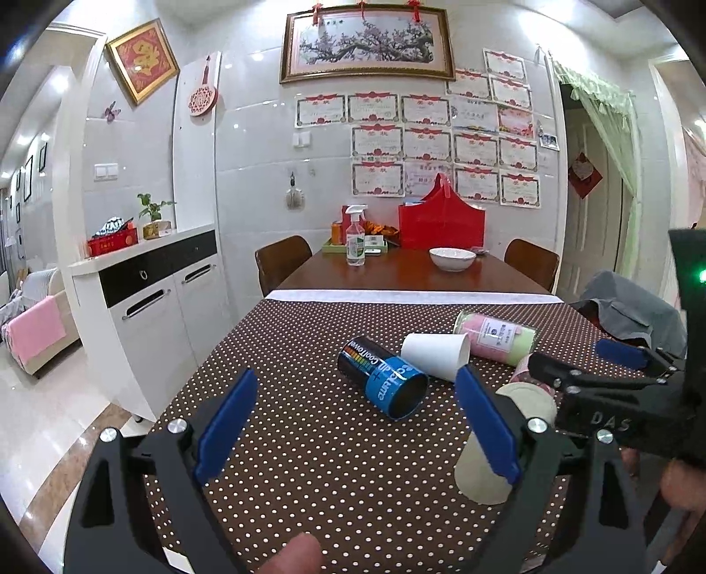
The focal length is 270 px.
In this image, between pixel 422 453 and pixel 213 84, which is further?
pixel 213 84

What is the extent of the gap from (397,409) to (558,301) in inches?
24.18

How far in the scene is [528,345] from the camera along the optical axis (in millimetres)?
342

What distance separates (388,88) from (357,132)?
0.320 metres

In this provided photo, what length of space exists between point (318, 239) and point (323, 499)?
4.556 feet

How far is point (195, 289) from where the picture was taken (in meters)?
1.304

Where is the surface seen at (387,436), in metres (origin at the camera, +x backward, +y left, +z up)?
(-0.280, -0.037, -0.161)

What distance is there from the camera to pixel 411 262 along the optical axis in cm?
101.8

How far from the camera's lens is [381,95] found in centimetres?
116.4

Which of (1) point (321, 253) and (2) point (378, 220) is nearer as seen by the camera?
(1) point (321, 253)

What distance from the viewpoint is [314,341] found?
0.483 meters

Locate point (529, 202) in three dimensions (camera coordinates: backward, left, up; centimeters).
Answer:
(-128.2, -102.1, 54.2)

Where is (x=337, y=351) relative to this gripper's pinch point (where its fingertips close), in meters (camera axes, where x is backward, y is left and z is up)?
(-0.321, 0.029, -0.060)

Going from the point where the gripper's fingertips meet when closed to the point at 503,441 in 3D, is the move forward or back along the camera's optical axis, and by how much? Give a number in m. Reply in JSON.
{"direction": "back", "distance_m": 0.063}

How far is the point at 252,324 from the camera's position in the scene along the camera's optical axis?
1.782 ft

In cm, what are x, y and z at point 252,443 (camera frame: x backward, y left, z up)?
(-26.3, 11.8, -16.9)

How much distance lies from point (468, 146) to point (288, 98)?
1.033m

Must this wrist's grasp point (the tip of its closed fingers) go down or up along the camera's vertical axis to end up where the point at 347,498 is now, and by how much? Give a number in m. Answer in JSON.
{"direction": "down", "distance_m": 0.155}

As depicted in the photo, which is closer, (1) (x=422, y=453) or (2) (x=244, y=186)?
(1) (x=422, y=453)

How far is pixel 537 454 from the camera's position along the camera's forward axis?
5.4cm

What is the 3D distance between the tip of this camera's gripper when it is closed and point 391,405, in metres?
0.177

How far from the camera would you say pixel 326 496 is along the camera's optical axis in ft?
0.669

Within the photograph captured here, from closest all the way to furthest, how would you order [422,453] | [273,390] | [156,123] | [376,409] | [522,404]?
[522,404] → [422,453] → [376,409] → [273,390] → [156,123]

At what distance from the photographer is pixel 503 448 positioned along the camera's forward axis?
66 millimetres

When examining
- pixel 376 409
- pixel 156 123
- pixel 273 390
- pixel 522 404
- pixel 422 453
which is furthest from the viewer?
pixel 156 123

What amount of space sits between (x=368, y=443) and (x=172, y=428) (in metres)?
0.249

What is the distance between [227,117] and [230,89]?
204 millimetres
